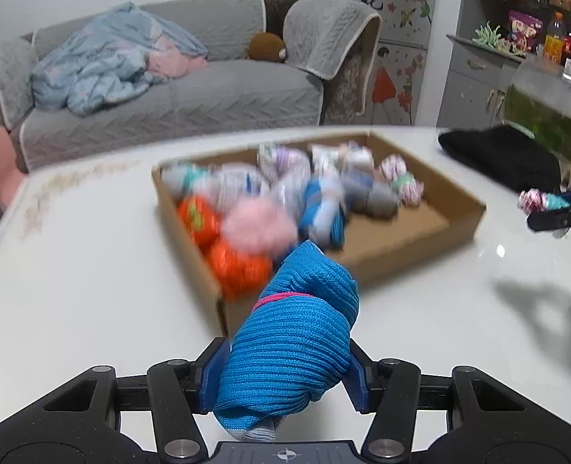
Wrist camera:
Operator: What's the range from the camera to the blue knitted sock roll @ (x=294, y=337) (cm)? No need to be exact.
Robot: The blue knitted sock roll @ (x=294, y=337) is at a depth of 11 cm.
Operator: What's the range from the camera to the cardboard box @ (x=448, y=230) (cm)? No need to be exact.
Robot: The cardboard box @ (x=448, y=230) is at a depth of 33 cm.
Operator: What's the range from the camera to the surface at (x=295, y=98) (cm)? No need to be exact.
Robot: The surface at (x=295, y=98) is at a depth of 126 cm.
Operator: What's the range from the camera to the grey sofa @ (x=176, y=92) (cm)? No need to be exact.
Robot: The grey sofa @ (x=176, y=92) is at a depth of 115 cm.
